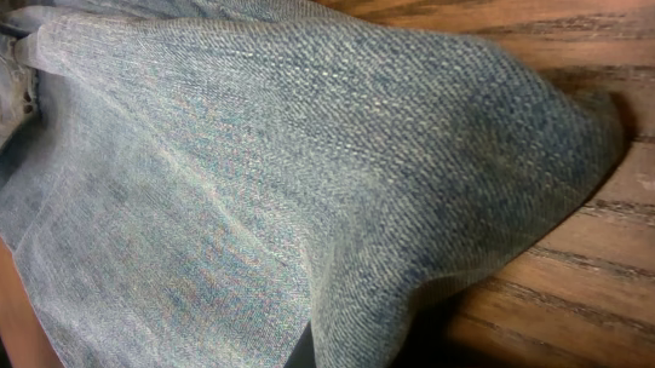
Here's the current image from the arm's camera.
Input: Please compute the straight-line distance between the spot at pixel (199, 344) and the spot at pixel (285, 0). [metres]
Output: 0.110 metres
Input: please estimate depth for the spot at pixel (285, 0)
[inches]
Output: 4.2 inches
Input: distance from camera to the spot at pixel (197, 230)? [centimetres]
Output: 13.7 centimetres
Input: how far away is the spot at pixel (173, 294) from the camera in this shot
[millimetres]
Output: 142 millimetres
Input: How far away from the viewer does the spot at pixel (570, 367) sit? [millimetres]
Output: 68 millimetres
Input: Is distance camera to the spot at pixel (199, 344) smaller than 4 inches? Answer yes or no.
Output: no
